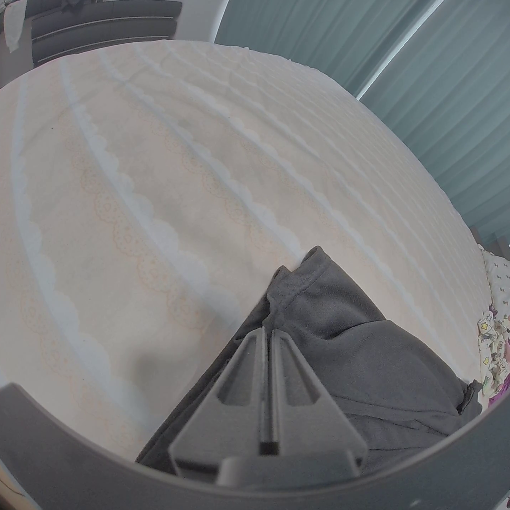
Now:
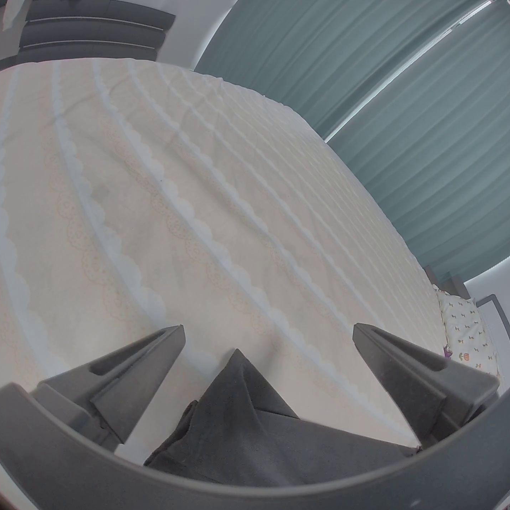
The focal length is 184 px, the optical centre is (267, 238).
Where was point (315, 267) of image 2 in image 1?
[364, 190]
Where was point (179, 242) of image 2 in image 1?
[253, 155]
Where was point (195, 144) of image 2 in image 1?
[246, 95]
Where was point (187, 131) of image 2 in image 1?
[236, 87]
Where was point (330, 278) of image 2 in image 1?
[378, 201]
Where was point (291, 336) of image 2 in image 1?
[352, 234]
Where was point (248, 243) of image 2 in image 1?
[306, 162]
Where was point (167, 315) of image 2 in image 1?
[253, 199]
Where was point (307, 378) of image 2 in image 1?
[369, 272]
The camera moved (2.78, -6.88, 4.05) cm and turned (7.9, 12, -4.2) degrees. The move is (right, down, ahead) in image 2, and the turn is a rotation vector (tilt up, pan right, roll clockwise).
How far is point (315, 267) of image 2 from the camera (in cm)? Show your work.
Same point in image 1: (364, 190)
Lens distortion: too large to triangulate
Estimated depth ≈ 25.7 cm
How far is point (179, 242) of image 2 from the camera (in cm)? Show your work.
Same point in image 1: (253, 155)
Lens distortion: too large to triangulate
Estimated depth ≈ 15.1 cm
